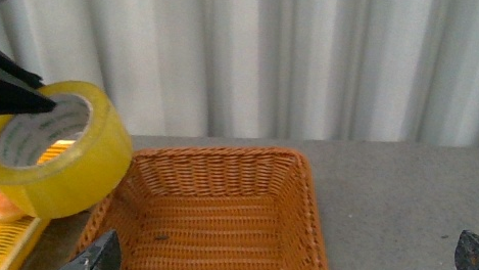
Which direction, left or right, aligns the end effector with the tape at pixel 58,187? Confirmed: left.
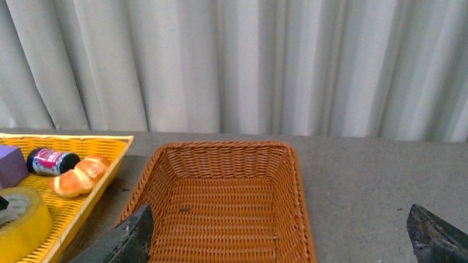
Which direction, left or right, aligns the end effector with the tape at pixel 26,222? Confirmed: left.
